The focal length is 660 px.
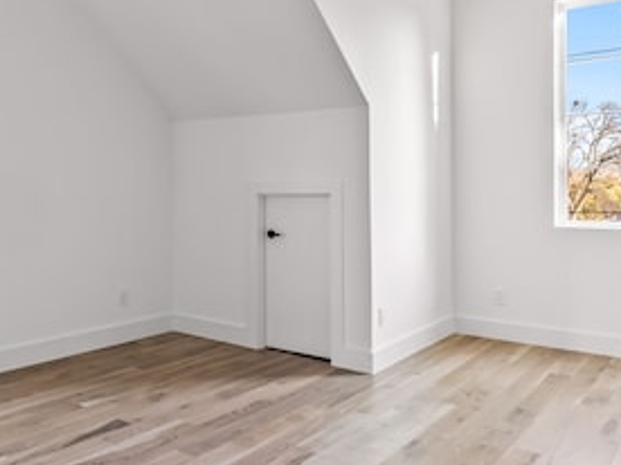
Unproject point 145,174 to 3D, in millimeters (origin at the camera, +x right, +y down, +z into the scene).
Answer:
(-1330, -468, 5091)

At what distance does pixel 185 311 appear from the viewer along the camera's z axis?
533 centimetres

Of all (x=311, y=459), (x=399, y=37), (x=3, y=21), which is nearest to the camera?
(x=311, y=459)

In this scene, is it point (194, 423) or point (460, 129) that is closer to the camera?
point (194, 423)

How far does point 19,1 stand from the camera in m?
4.00

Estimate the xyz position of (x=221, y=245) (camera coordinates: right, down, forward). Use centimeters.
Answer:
(-72, 10, 513)

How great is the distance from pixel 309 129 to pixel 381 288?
47.5 inches

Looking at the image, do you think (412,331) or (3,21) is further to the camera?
(412,331)

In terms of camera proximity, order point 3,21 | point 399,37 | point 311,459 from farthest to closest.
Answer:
1. point 399,37
2. point 3,21
3. point 311,459

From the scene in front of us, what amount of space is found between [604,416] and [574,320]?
5.09ft

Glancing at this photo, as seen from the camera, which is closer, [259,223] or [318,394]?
[318,394]

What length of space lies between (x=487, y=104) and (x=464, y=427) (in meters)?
2.90

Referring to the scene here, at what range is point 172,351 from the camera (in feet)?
15.5

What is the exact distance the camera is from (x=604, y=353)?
17.1 feet

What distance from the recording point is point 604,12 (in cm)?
524

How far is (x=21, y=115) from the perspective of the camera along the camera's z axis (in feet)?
13.3

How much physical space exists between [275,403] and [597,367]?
2.34m

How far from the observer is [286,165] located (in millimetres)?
4823

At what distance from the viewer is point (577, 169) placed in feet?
17.8

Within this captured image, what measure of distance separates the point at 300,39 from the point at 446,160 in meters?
1.95

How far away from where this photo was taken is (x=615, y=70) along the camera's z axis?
5.24 meters

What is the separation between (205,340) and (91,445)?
2.18 m

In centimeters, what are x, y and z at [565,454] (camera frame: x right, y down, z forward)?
(110, 99, 329)
